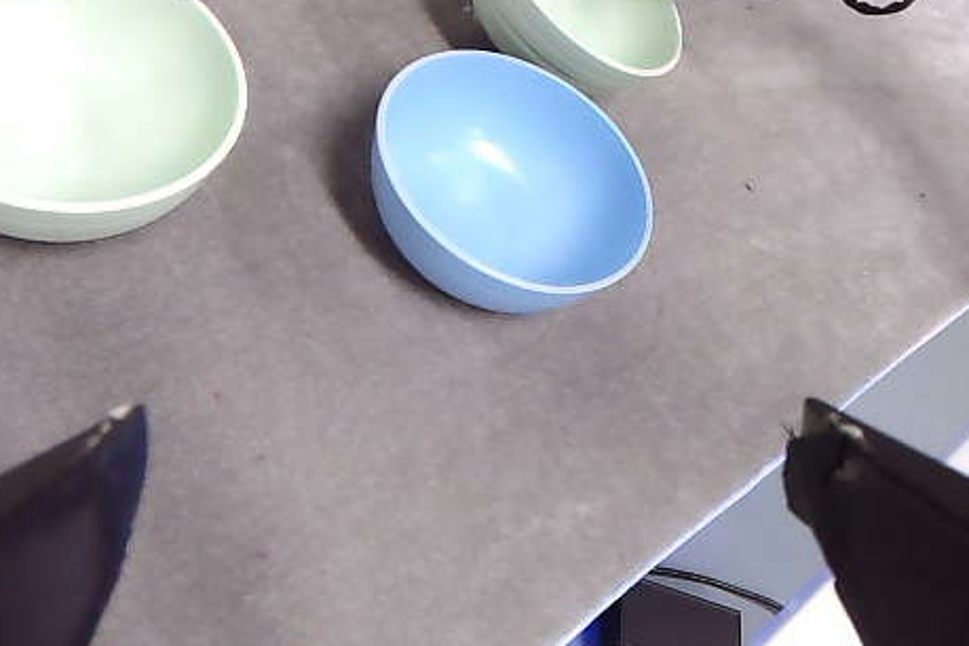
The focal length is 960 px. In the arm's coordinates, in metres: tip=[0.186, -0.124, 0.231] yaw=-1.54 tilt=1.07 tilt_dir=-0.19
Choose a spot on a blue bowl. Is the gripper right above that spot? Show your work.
Blue bowl: pixel (511, 176)
Going straight down, the gripper lands: below the image
Error right in the image ≈ 0.106 m
Error up in the image ≈ 0.271 m
Image right, in the arm's axes = (cos(yaw), sin(yaw)) = (cos(-1.54), sin(-1.54)) = (0.031, -1.000)
Image up, in the arm's axes = (-sin(yaw), cos(yaw)) = (1.000, 0.031)
Move = error right × image right + error up × image up = 0.106 × (0.031, -1.000) + 0.271 × (1.000, 0.031) = (0.274, -0.098) m
Goal = tip + move = (0.186, -0.124) + (0.274, -0.098) = (0.460, -0.222) m
Length of the move = √(0.274² + (-0.098)²) = 0.291 m
Lined up (within 0.02 m)? 0.291 ≥ 0.02, so no
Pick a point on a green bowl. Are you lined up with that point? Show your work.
Green bowl: pixel (49, 83)
Going straight down, the gripper lands: below the image
Error right in the image ≈ -0.110 m
Error up in the image ≈ 0.247 m
Image right, in the arm's axes = (cos(yaw), sin(yaw)) = (cos(-1.54), sin(-1.54)) = (0.031, -1.000)
Image up, in the arm's axes = (-sin(yaw), cos(yaw)) = (1.000, 0.031)
Move = error right × image right + error up × image up = -0.110 × (0.031, -1.000) + 0.247 × (1.000, 0.031) = (0.244, 0.118) m
Goal = tip + move = (0.186, -0.124) + (0.244, 0.118) = (0.430, -0.006) m
Length of the move = √(0.244² + 0.118²) = 0.271 m
Lined up (within 0.02 m)? 0.271 ≥ 0.02, so no
